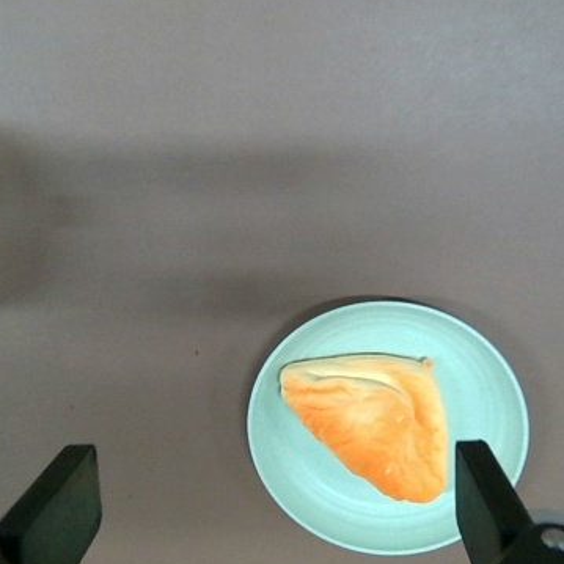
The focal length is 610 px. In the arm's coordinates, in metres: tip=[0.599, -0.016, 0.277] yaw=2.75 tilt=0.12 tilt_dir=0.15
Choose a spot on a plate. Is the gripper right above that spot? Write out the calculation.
Plate: pixel (322, 497)
Going straight down, the gripper lands at: (349, 232)
Gap right in the picture ≈ -0.023 m
Gap up in the picture ≈ -0.204 m
Picture right, in the arm's axes = (cos(yaw), sin(yaw)) = (cos(2.75), sin(2.75)) = (-0.924, 0.382)
Picture up, in the arm's axes = (-sin(yaw), cos(yaw)) = (-0.382, -0.924)
Move = gap right × picture right + gap up × picture up = -0.023 × (-0.924, 0.382) + (-0.204) × (-0.382, -0.924) = (0.099, 0.180) m
Target = tip + move = (0.599, -0.016) + (0.099, 0.180) = (0.698, 0.164) m
Distance to move = √(0.099² + 0.180²) = 0.205 m
Lined up (within 0.02 m)? 0.205 ≥ 0.02, so no
